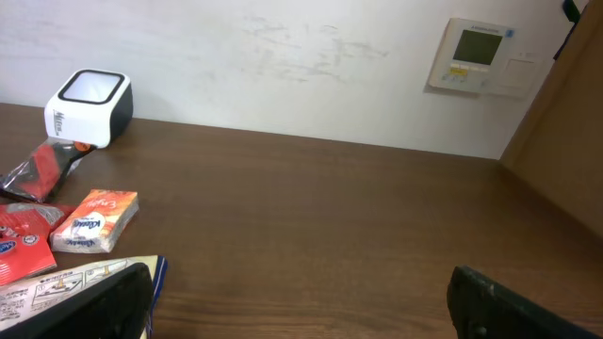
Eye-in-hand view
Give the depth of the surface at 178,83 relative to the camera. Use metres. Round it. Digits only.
0.57
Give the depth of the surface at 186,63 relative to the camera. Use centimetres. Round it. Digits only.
55
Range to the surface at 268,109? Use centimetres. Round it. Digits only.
61
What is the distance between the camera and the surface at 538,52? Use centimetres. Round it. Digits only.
61
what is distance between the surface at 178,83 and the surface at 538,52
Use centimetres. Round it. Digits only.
72
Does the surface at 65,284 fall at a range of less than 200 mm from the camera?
Nope
